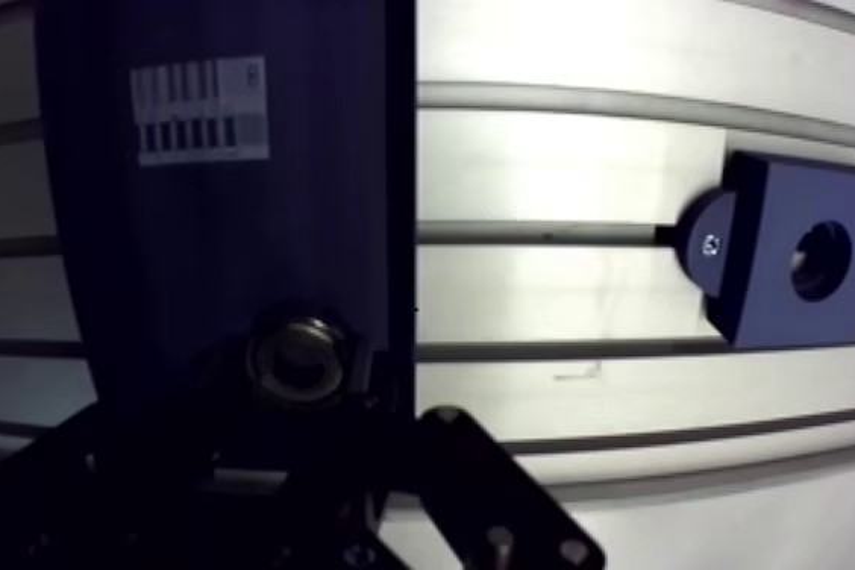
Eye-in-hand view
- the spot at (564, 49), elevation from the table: 0.000 metres.
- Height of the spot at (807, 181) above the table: 0.023 metres.
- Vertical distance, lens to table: 0.202 metres.
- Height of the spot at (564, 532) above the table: 0.135 metres.
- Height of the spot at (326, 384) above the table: 0.053 metres.
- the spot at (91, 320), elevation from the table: 0.025 metres.
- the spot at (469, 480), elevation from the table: 0.119 metres.
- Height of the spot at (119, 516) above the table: 0.139 metres.
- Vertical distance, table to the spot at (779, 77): 0.000 metres.
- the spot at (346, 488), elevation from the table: 0.126 metres.
